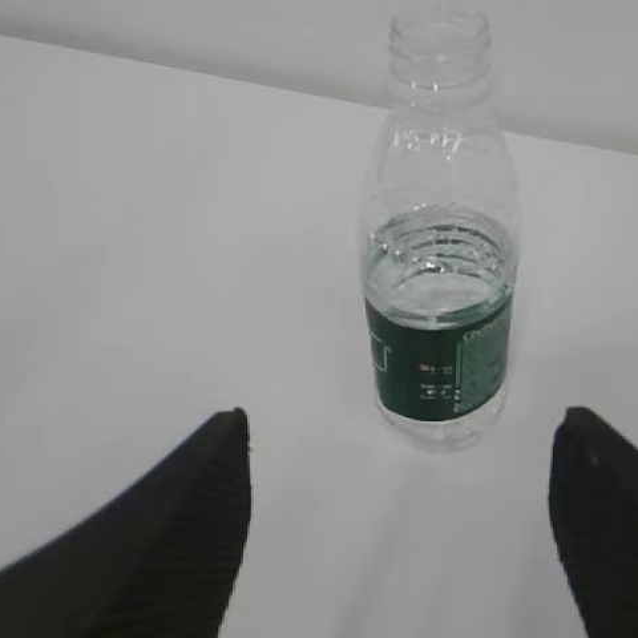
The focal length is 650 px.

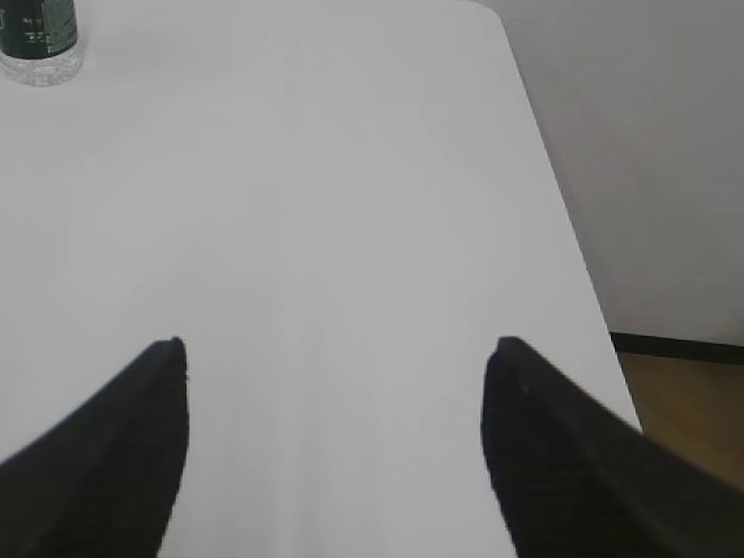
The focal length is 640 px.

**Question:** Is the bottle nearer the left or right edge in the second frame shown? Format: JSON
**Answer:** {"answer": "left"}

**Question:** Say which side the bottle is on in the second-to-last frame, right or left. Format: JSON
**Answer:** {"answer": "right"}

